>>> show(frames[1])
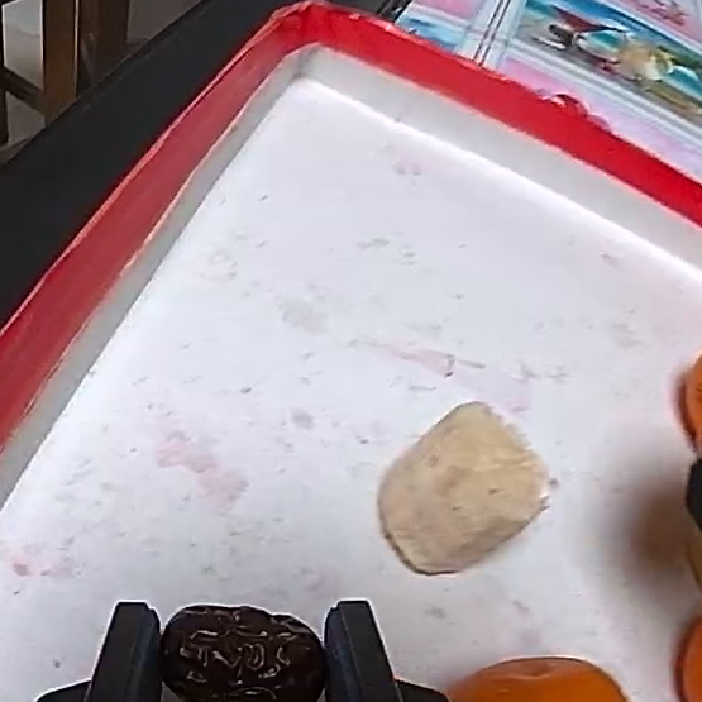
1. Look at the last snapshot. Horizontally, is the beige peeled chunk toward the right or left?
right
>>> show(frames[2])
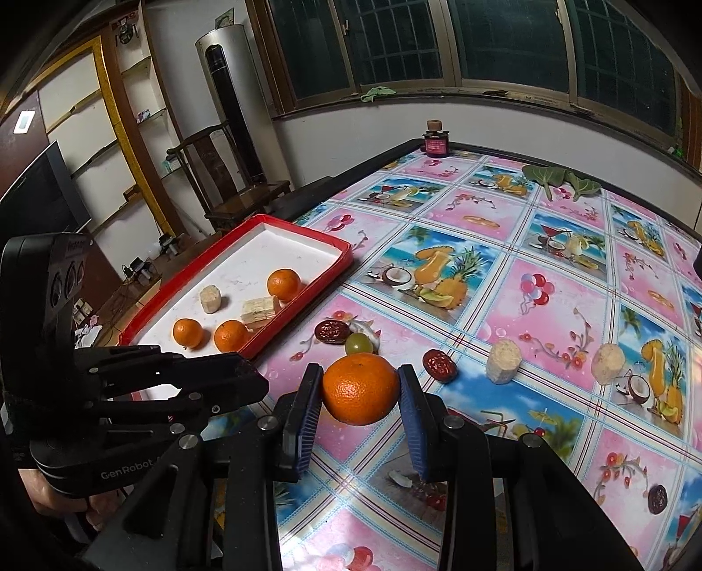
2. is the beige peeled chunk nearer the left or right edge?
right
